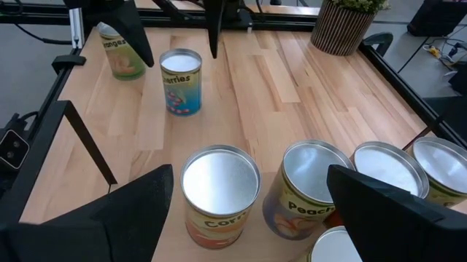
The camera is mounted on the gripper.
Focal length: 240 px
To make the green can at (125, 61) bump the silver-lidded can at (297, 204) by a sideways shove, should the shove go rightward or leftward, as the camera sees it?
rightward
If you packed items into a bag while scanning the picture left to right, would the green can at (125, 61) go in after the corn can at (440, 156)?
no
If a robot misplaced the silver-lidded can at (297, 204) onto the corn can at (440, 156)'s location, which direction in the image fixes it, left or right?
left
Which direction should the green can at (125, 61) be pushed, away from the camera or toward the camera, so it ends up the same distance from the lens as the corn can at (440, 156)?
toward the camera
